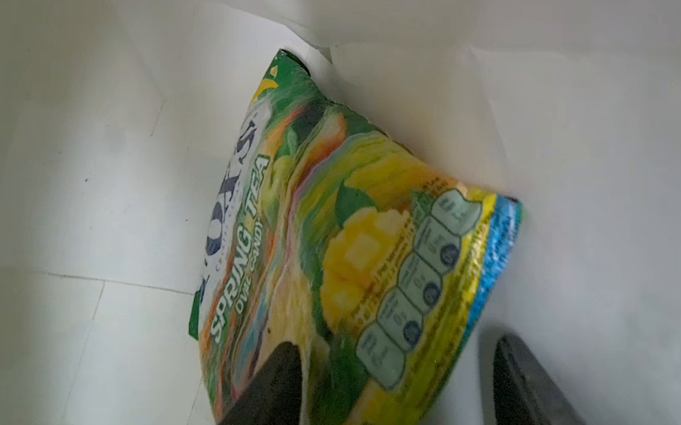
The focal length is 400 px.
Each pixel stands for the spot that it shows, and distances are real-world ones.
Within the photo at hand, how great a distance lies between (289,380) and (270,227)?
5.3 cm

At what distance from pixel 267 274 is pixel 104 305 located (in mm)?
140

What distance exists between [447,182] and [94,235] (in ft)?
0.660

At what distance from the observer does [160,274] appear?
0.763ft

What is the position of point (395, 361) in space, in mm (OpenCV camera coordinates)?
(12, 28, 89)

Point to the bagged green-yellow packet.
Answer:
[363, 242]

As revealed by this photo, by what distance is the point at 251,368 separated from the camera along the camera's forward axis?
13.3cm

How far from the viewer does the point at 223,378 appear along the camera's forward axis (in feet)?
0.501

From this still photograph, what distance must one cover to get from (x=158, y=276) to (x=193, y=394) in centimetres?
5.9

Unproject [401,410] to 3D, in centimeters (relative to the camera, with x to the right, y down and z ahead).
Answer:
(1.3, 3.7, 9.0)

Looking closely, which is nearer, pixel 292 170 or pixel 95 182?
pixel 292 170

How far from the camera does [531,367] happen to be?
82 mm

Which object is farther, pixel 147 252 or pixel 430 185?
pixel 147 252

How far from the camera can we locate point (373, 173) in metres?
0.102

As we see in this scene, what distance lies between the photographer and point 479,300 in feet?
0.274

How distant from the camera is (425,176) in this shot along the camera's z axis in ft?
0.311

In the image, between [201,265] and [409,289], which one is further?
[201,265]

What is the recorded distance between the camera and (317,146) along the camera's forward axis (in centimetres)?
12.3
